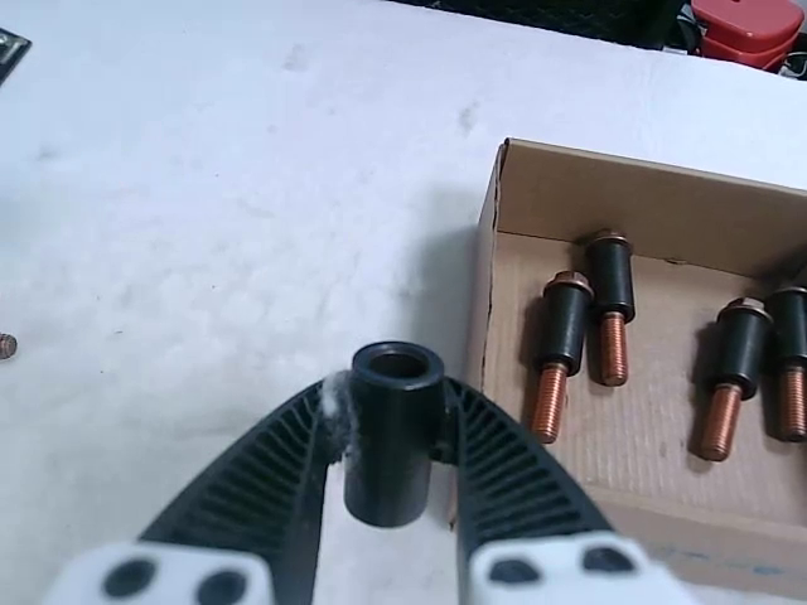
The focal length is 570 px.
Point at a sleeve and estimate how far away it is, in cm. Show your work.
Pixel: (395, 441)
Edge pixels: (389, 527), (401, 341)
Apparent span = √((401 - 389)² + (527 - 341)²) = 186 px
Real span ≈ 4.1 cm
Depth = focal length × real span / apparent span = 570 × 4.1 / 186 = 12.6 cm
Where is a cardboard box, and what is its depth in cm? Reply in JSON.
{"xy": [631, 189], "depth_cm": 23.9}
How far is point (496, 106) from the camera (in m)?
0.365
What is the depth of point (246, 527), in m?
0.086
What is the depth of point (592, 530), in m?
0.085
